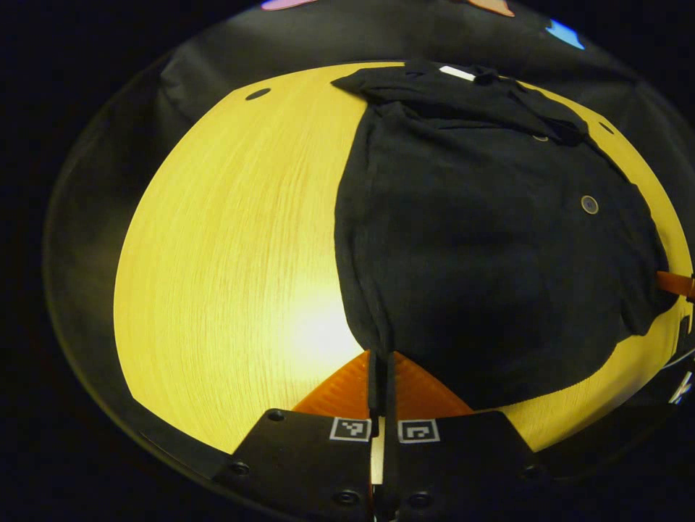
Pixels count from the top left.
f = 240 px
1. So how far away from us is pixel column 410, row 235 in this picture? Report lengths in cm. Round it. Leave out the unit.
15
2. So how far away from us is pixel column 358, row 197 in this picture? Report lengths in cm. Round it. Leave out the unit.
17
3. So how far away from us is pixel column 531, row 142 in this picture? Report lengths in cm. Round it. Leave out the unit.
15
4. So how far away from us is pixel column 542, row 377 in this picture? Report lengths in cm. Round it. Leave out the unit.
10
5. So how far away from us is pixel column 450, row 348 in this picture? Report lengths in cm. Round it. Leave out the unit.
12
